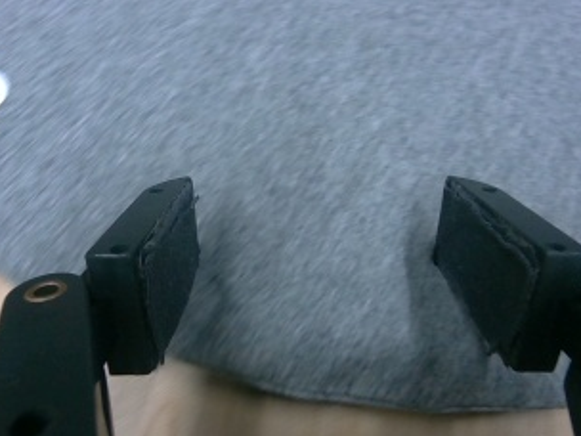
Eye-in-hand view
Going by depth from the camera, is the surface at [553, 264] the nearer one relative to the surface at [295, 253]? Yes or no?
Yes.
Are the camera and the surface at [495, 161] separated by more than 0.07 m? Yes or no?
Yes.
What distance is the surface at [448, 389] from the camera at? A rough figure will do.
0.11 m.
